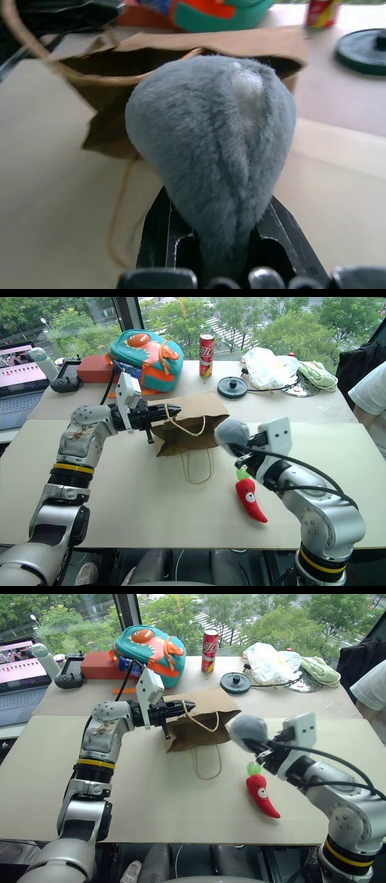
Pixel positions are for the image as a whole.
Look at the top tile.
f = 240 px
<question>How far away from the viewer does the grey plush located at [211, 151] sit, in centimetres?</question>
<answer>5.6</answer>
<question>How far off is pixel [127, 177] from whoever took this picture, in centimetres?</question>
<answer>26.0</answer>
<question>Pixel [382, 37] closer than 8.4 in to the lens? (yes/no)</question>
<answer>no</answer>
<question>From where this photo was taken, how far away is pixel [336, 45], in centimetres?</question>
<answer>36.6</answer>
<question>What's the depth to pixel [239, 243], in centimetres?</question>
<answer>5.9</answer>
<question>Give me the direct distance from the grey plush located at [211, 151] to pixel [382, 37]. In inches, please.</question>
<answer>15.7</answer>
